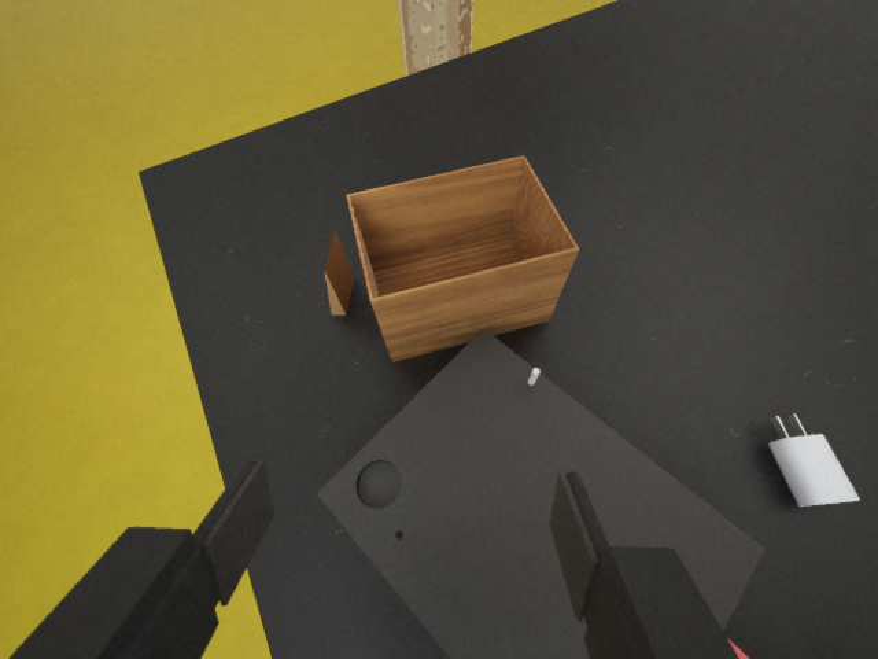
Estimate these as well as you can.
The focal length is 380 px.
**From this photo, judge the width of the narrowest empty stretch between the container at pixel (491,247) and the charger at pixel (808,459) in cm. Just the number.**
17.2

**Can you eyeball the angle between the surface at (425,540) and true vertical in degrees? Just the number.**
90

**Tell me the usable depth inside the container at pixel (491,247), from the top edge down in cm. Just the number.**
9.3

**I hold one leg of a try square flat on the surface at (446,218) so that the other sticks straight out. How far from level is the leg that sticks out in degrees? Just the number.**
0

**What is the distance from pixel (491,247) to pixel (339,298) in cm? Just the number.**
15.5

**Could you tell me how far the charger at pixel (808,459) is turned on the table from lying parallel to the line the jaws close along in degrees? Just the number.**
83

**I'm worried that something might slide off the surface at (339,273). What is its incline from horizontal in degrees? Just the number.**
90

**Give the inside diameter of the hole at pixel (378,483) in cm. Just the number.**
2.9

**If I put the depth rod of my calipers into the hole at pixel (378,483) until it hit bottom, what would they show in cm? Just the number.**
0.8

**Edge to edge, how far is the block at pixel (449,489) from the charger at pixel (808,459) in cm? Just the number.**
5.8

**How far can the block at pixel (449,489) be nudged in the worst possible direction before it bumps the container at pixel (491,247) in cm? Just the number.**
1.0

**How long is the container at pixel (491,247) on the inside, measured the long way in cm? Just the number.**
13.7

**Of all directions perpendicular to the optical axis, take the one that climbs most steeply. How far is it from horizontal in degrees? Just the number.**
29

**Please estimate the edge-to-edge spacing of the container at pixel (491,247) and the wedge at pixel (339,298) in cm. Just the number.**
1.7

